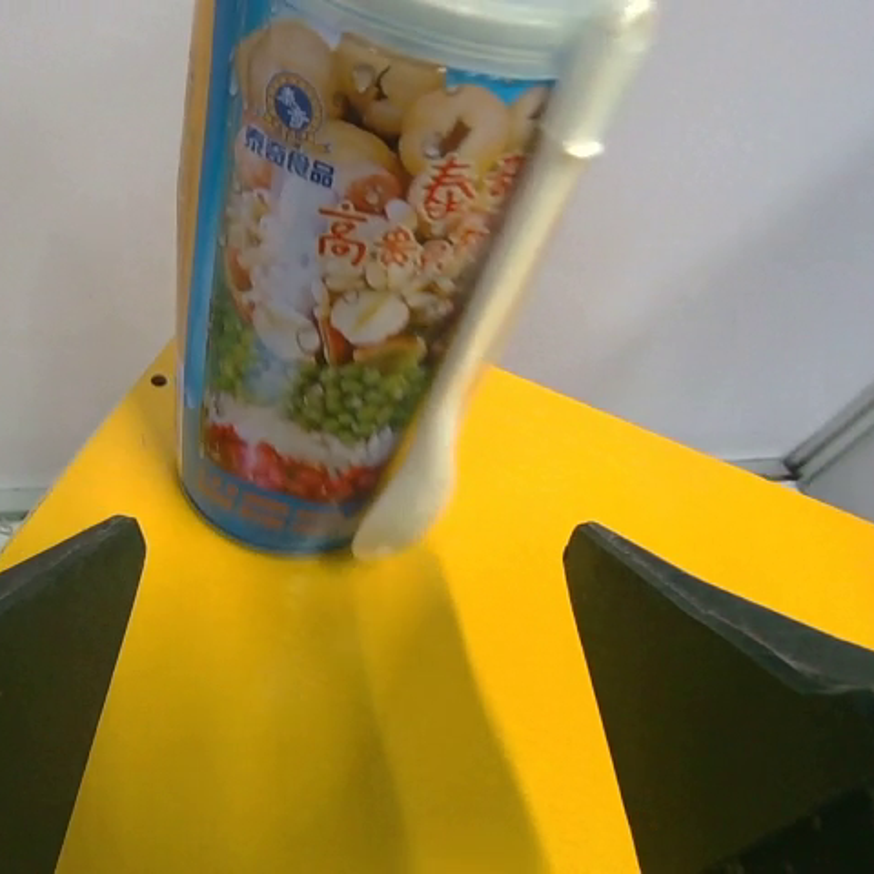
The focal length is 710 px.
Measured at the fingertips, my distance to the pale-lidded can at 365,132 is 3.1 inches.
